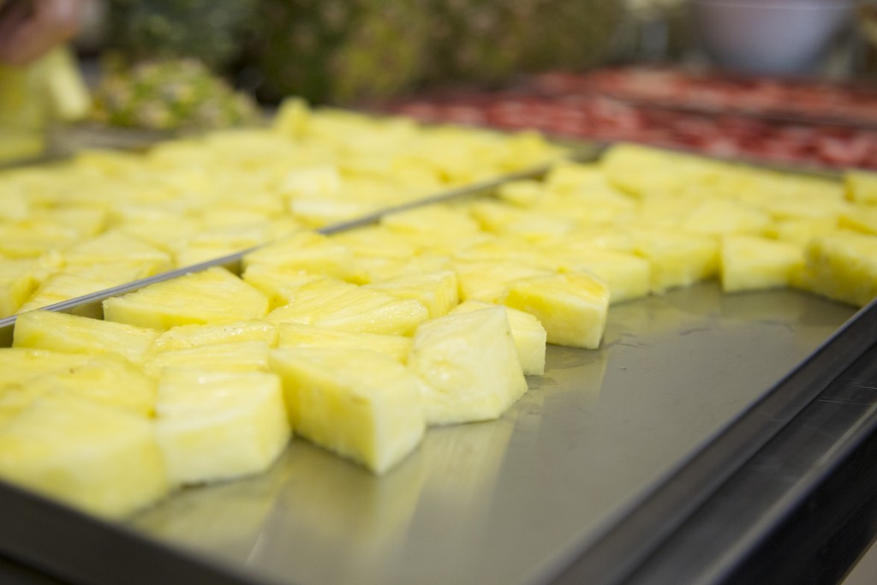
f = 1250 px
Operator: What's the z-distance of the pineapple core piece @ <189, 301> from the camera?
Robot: Judging by eye, the pineapple core piece @ <189, 301> is 32.9 cm from the camera.
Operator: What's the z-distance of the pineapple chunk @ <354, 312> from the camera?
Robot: Judging by eye, the pineapple chunk @ <354, 312> is 31.9 cm from the camera.
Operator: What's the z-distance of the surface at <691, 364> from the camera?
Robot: Judging by eye, the surface at <691, 364> is 33.2 cm from the camera.
